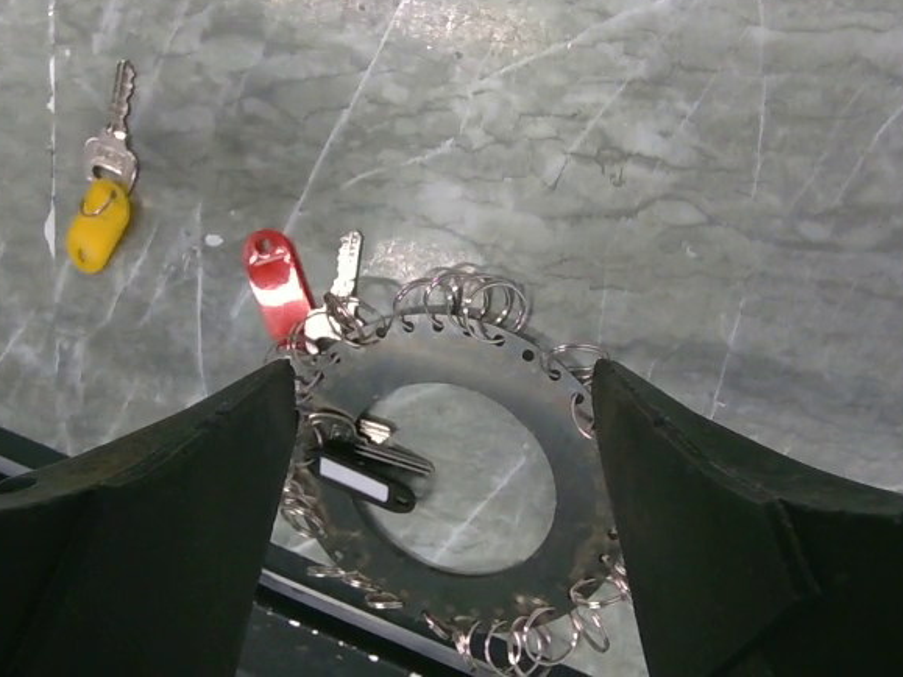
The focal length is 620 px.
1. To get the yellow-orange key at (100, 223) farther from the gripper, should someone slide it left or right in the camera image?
left
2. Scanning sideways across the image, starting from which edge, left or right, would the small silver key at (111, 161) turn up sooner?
left
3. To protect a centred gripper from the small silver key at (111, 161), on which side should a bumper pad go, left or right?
left
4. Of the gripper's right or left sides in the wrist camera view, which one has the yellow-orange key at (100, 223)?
left
